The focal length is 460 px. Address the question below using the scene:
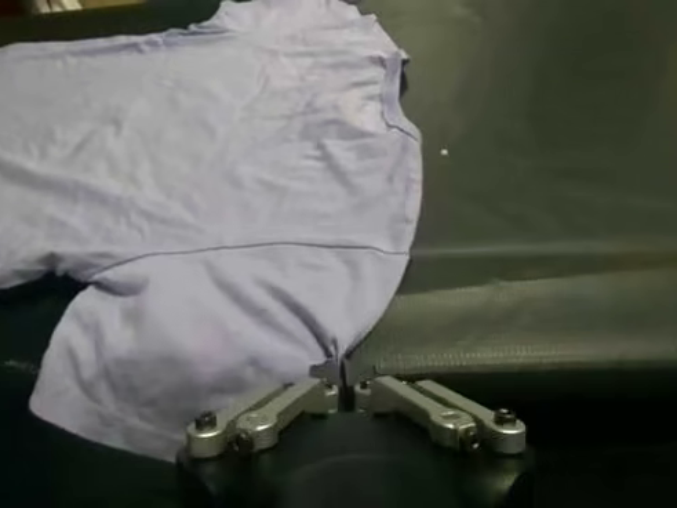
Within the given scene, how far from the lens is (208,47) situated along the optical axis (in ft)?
1.709

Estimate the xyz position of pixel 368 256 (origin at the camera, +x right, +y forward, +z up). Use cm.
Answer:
(1.9, 28.4, -0.1)

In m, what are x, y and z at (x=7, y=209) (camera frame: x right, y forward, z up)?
(-0.265, 0.348, 0.036)

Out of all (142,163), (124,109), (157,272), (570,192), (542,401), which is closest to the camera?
(542,401)

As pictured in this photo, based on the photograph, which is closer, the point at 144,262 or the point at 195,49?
the point at 144,262

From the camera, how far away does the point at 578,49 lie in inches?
18.17

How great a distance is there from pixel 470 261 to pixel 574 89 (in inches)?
9.29

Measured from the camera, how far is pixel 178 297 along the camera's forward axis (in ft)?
0.845

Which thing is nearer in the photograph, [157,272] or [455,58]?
[157,272]

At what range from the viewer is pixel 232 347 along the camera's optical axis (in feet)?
0.815

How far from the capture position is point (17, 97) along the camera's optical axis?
48.4cm

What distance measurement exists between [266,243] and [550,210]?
0.623 ft

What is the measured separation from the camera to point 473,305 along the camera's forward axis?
25.8 cm

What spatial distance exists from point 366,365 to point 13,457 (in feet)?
0.649

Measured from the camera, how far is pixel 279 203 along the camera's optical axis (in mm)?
329

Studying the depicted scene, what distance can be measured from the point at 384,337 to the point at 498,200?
0.138 m

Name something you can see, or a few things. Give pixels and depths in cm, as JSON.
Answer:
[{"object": "T-shirt", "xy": [178, 180], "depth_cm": 35.7}]

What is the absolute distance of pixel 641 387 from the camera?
0.742 feet
